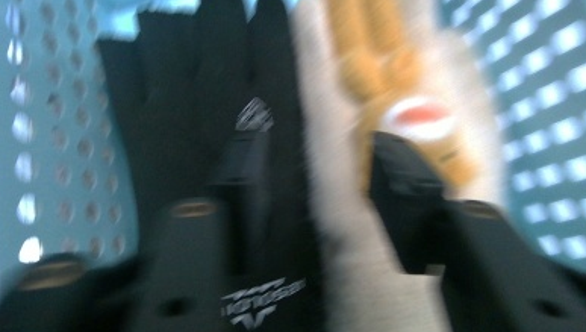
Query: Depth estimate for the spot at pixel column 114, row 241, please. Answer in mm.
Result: Approx. 156 mm
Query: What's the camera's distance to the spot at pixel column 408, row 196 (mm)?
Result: Approx. 76 mm
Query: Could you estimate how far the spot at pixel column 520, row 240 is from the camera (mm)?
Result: Approx. 63 mm
